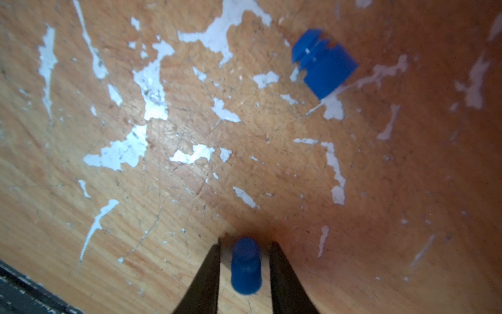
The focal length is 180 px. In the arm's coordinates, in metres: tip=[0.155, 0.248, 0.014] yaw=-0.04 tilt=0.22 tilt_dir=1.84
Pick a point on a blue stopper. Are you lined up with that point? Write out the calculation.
Blue stopper: pixel (246, 262)
Going straight down, the gripper lands at: (246, 253)
Offset right in the image ≈ 0.001 m
Offset up in the image ≈ 0.004 m
Image right, in the arm's axes = (cos(yaw), sin(yaw)) = (cos(-0.04), sin(-0.04)) = (0.999, -0.040)
Image up, in the arm's axes = (-sin(yaw), cos(yaw)) = (0.040, 0.999)
Move = offset right × image right + offset up × image up = 0.001 × (0.999, -0.040) + 0.004 × (0.040, 0.999) = (0.001, 0.004) m
Target = tip + move = (0.155, 0.248) + (0.001, 0.004) = (0.156, 0.252) m
Distance to move = √(0.001² + 0.004²) = 0.004 m
Lined up (within 0.02 m)? 0.004 < 0.02, so yes
